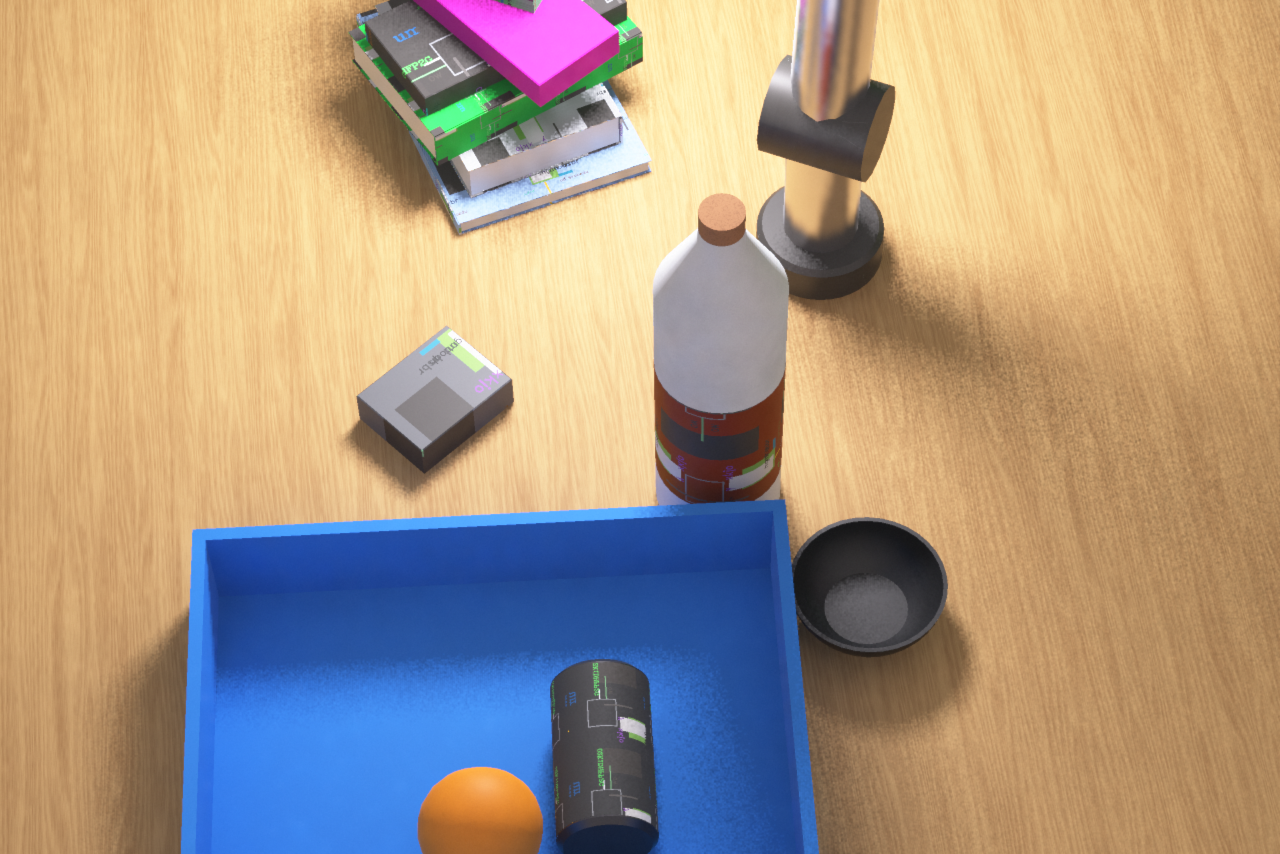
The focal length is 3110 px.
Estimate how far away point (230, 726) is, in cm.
208.5
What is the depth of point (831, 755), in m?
2.070
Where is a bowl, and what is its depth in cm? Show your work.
Location: (868, 586)
Opposite edges: (794, 587), (947, 587)
Span in pixels = 947 − 794 = 153 px
Physical span ≈ 10.4 cm
Distance = focal length × physical span / span in pixels = 3110 × 10.4 / 153 = 211.4 cm
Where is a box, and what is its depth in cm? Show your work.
Location: (435, 399)
Opposite edges: (384, 439), (485, 358)
Span in pixels = √((485 − 384)² + (439 − 358)²) = 129 px
Physical span ≈ 9.3 cm
Distance = focal length × physical span / span in pixels = 3110 × 9.3 / 129 = 224.2 cm
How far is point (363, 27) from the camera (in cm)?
234.2
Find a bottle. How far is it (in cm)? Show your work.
Location: (719, 363)
Opposite edges: (654, 349), (785, 349)
Span in pixels = 785 − 654 = 131 px
Physical span ≈ 8.5 cm
Distance = focal length × physical span / span in pixels = 3110 × 8.5 / 131 = 201.8 cm
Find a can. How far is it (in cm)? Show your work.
Location: (603, 759)
Opposite edges: (553, 759), (653, 755)
Span in pixels = √((653 − 553)² + (759 − 755)²) = 100 px
Physical span ≈ 6.5 cm
Distance = focal length × physical span / span in pixels = 3110 × 6.5 / 100 = 202.2 cm
